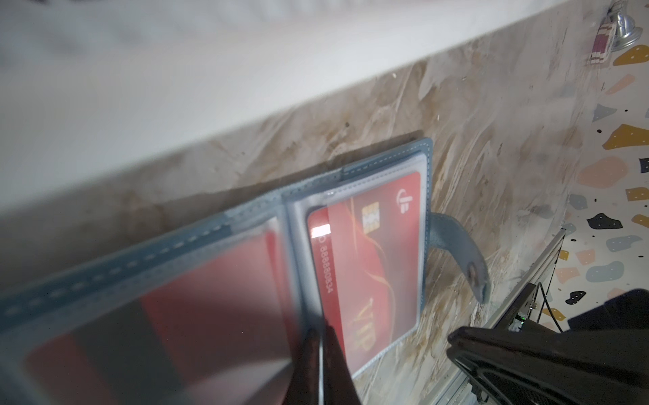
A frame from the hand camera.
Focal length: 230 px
Find the distance between the surface at (365,127) and the surface at (579,301). Report lengths in meters.
About 0.741 m, straight-line.

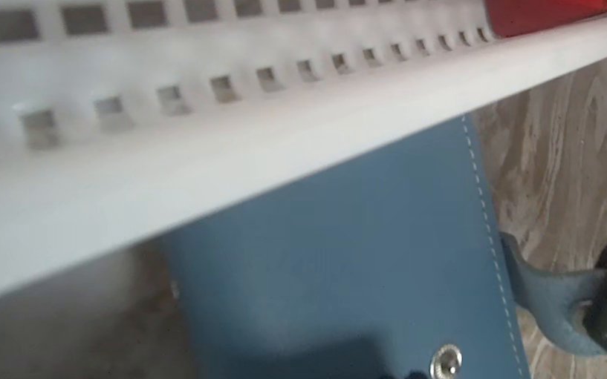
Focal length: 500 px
Find the distance between the surface at (325,359) and the surface at (336,259). Report lengths in meters.
About 0.016 m, straight-line.

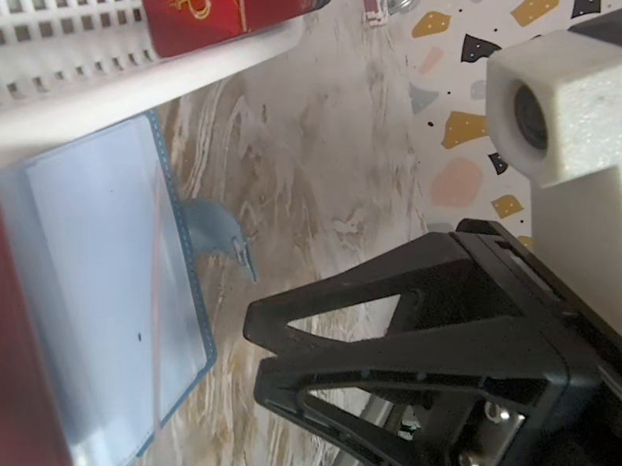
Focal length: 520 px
Find the distance between the surface at (238,183) and the surface at (435,96). Report lengths in meters.
About 0.507 m, straight-line.

